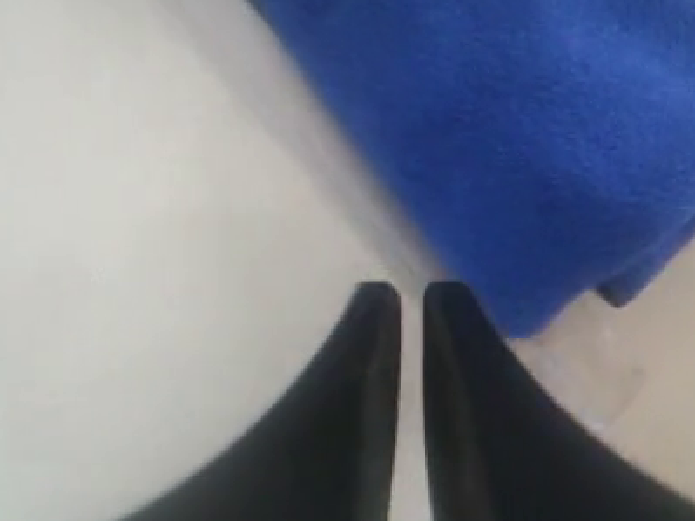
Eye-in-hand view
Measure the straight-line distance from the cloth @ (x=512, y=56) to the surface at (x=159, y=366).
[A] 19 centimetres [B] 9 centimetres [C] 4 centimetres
B

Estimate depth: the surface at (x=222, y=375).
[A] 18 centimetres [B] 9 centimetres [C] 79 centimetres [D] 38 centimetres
A

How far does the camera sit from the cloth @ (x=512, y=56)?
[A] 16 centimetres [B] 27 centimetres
A

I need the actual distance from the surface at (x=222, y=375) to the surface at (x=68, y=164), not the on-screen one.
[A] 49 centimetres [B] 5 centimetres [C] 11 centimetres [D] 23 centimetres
B

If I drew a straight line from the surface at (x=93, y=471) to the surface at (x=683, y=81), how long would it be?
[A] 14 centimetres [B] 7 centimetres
A

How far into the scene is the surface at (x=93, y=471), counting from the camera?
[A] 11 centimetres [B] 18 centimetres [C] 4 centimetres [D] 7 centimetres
B

